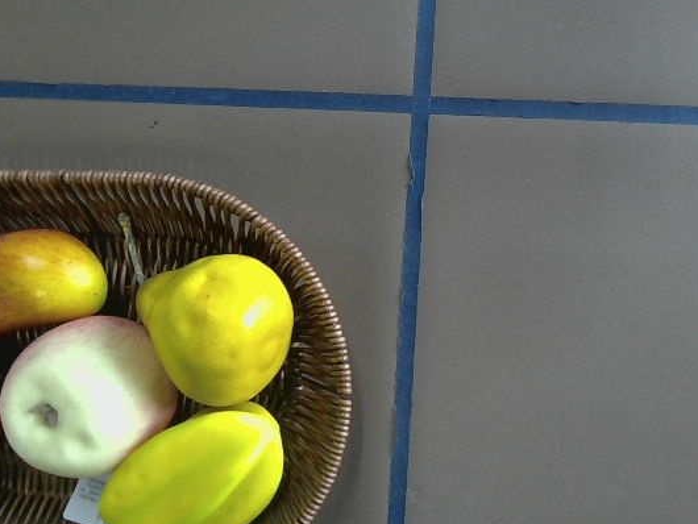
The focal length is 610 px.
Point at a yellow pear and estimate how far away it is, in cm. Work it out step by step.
Pixel: (217, 327)
Edges: (193, 262), (257, 394)
Size in pixels = √((257 − 193)² + (394 − 262)²) = 147 px
Actual size ≈ 7.4 cm
Depth = focal length × actual size ÷ size in pixels = 610 × 7.4 ÷ 147 = 30.7 cm
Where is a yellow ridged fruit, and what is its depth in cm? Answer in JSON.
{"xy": [195, 485], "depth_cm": 29.4}
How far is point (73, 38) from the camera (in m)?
0.364
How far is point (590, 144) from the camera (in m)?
0.345
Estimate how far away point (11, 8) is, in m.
0.366
